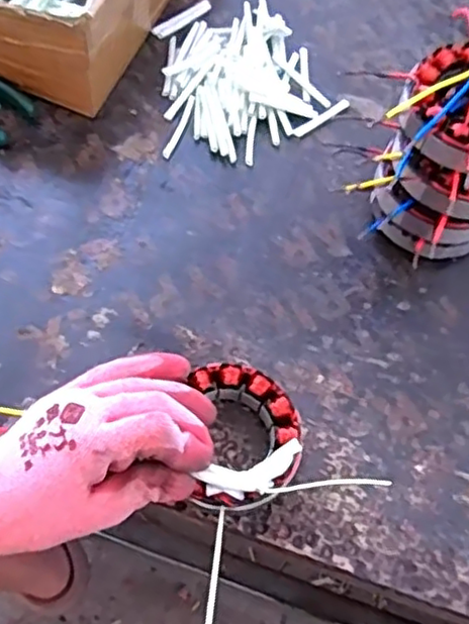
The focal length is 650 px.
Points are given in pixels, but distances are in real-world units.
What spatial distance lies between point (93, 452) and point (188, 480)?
0.061 metres

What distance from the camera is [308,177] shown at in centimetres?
51.4

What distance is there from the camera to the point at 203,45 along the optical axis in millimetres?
552

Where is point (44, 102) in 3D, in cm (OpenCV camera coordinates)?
(-15.0, -16.5, 51.1)

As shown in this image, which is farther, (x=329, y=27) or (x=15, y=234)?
(x=329, y=27)

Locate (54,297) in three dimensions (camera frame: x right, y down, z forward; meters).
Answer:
(-0.123, -0.010, 0.439)

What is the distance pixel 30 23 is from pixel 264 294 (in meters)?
0.242

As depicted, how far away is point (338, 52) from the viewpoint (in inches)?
22.83

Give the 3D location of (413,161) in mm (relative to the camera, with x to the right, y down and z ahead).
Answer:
(110, -93, 408)

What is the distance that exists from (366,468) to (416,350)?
0.306 ft

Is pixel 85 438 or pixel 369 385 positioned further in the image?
pixel 369 385

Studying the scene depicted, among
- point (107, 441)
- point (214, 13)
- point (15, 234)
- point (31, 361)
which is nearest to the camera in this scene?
point (107, 441)

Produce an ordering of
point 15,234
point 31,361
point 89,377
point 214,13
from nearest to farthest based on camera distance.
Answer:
point 89,377, point 31,361, point 15,234, point 214,13

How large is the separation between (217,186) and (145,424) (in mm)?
235

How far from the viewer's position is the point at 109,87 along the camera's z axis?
51.9 cm

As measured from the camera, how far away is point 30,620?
848mm

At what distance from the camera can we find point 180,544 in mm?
751

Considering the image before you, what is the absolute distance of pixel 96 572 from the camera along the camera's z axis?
2.989 feet

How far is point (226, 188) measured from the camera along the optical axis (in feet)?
1.630

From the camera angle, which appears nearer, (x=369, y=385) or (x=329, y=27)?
(x=369, y=385)

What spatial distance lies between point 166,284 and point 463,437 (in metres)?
0.222

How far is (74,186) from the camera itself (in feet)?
1.586

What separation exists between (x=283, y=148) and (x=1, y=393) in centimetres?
28.3
